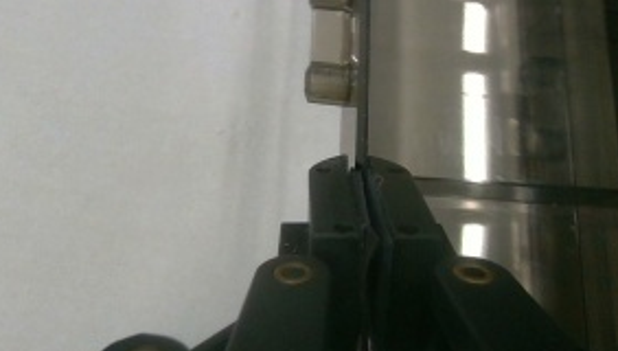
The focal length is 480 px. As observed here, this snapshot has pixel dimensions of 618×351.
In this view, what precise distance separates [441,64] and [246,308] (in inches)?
5.52

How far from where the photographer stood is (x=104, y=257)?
0.152 meters

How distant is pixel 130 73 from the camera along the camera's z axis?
165mm

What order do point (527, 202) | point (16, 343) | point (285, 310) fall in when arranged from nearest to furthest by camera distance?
1. point (285, 310)
2. point (16, 343)
3. point (527, 202)

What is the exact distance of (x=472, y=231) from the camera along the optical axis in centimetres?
16.4

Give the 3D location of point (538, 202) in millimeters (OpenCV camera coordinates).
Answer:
(80, 10, 167)

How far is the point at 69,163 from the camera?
6.17 inches

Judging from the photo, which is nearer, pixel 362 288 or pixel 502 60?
pixel 362 288

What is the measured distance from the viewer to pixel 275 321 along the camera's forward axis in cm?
6.1

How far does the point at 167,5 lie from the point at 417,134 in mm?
101

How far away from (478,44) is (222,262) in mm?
123

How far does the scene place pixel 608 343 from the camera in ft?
0.506

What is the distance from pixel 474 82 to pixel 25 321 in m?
0.171

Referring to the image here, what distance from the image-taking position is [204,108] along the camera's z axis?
0.165 metres

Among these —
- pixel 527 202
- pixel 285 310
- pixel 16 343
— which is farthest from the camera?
pixel 527 202

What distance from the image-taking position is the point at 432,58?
6.99 inches

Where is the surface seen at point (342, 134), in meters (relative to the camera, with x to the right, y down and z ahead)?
(0.012, -0.014, 0.167)

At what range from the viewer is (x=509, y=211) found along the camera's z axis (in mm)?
166

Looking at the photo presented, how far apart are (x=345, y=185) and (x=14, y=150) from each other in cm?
12.1

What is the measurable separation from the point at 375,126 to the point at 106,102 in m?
0.094

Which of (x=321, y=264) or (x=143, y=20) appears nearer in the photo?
(x=321, y=264)

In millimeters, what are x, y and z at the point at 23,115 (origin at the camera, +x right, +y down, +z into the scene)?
(-96, -20, 158)

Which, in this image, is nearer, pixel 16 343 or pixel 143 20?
pixel 16 343
